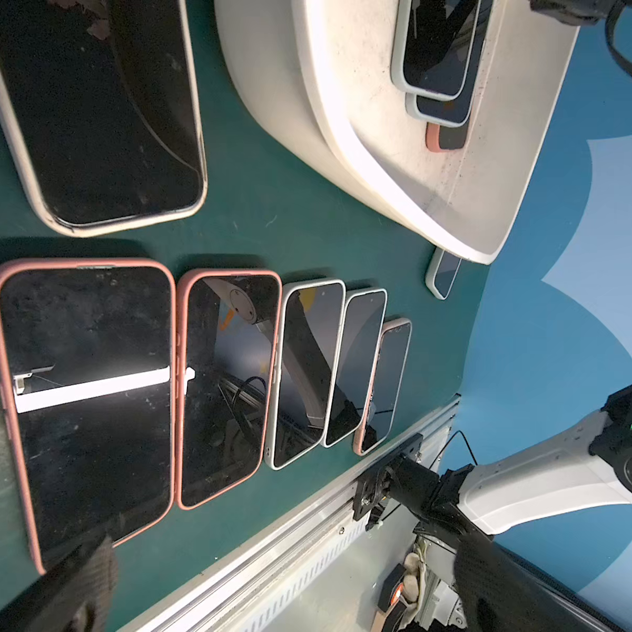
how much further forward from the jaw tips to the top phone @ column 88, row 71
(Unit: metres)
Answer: 0.095 m.
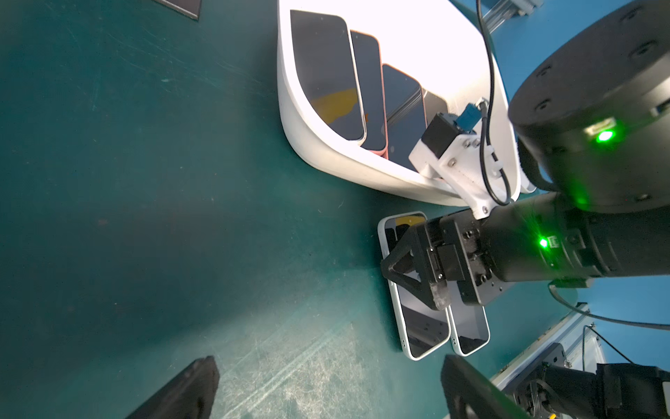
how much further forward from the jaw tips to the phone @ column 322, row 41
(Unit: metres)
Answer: 0.229 m.
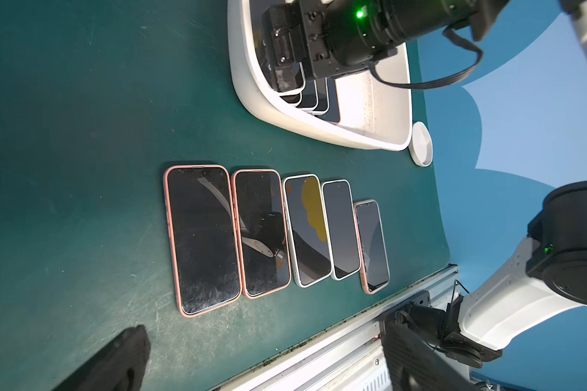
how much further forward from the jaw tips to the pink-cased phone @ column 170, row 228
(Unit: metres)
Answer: 0.145 m.
